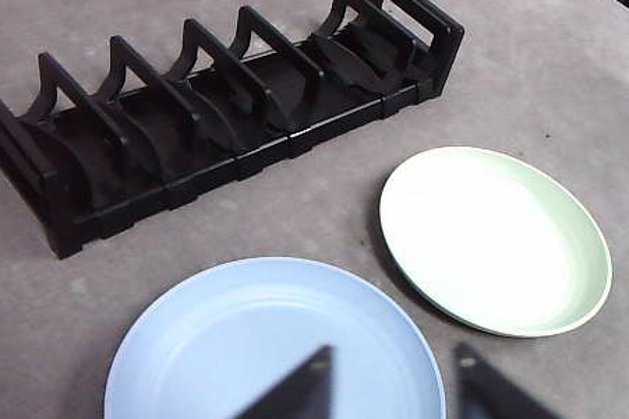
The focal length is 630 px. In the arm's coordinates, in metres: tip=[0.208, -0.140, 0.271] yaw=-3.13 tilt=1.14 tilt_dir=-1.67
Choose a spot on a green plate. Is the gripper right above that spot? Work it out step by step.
Green plate: at (495, 240)
Going straight down, the gripper lands: below the picture
Error right in the picture ≈ 0.147 m
Error up in the picture ≈ 0.302 m
Picture right, in the arm's axes = (cos(yaw), sin(yaw)) = (cos(-3.13), sin(-3.13)) = (-1.000, -0.012)
Picture up, in the arm's axes = (-sin(yaw), cos(yaw)) = (0.012, -1.000)
Move = error right × picture right + error up × picture up = 0.147 × (-1.000, -0.012) + 0.302 × (0.012, -1.000) = (-0.143, -0.304) m
Target = tip + move = (0.208, -0.140) + (-0.143, -0.304) = (0.065, -0.444) m
Length of the move = √((-0.143)² + (-0.304)²) = 0.336 m
Lined up (within 0.02 m)? 0.336 ≥ 0.02, so no
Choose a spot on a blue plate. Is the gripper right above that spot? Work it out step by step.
Blue plate: at (230, 355)
Going straight down, the gripper lands: below the picture
Error right in the picture ≈ -0.051 m
Error up in the picture ≈ 0.158 m
Picture right, in the arm's axes = (cos(yaw), sin(yaw)) = (cos(-3.13), sin(-3.13)) = (-1.000, -0.012)
Picture up, in the arm's axes = (-sin(yaw), cos(yaw)) = (0.012, -1.000)
Move = error right × picture right + error up × picture up = -0.051 × (-1.000, -0.012) + 0.158 × (0.012, -1.000) = (0.053, -0.157) m
Target = tip + move = (0.208, -0.140) + (0.053, -0.157) = (0.261, -0.297) m
Length of the move = √(0.053² + (-0.157)²) = 0.166 m
Lined up (within 0.02 m)? 0.166 ≥ 0.02, so no
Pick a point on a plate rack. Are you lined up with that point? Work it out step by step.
Plate rack: at (209, 97)
Going straight down, the gripper lands: below the picture
Error right in the picture ≈ -0.109 m
Error up in the picture ≈ 0.378 m
Picture right, in the arm's axes = (cos(yaw), sin(yaw)) = (cos(-3.13), sin(-3.13)) = (-1.000, -0.012)
Picture up, in the arm's axes = (-sin(yaw), cos(yaw)) = (0.012, -1.000)
Move = error right × picture right + error up × picture up = -0.109 × (-1.000, -0.012) + 0.378 × (0.012, -1.000) = (0.114, -0.377) m
Target = tip + move = (0.208, -0.140) + (0.114, -0.377) = (0.322, -0.517) m
Length of the move = √(0.114² + (-0.377)²) = 0.394 m
Lined up (within 0.02 m)? 0.394 ≥ 0.02, so no
